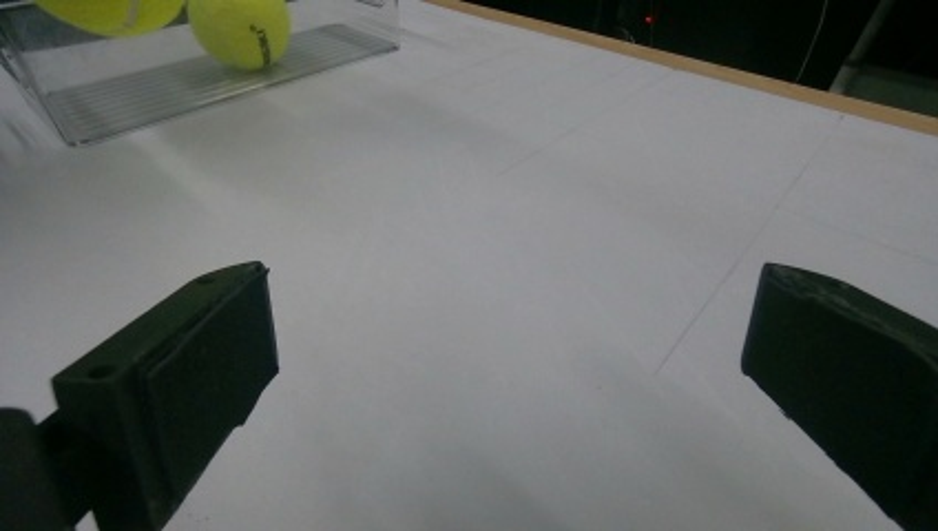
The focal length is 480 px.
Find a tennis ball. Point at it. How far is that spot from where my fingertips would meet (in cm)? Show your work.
Where the fingertips would meet: pixel (505, 302), depth ≈ 11.2 cm
Tennis ball: pixel (240, 27), depth ≈ 31.1 cm
Ahead = object depth - fingertip depth = 31.1 - 11.2 = 19.9 cm
Right of the fingertips ≈ -15.7 cm
Down from the fingertips ≈ -16.4 cm
Distance = sqrt(ahead^2 + right^2 + down^2) = sqrt(19.9^2 + (-15.7)^2 + (-16.4)^2) = 30.2 cm
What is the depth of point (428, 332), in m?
0.172
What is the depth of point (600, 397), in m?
0.153
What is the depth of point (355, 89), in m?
0.335
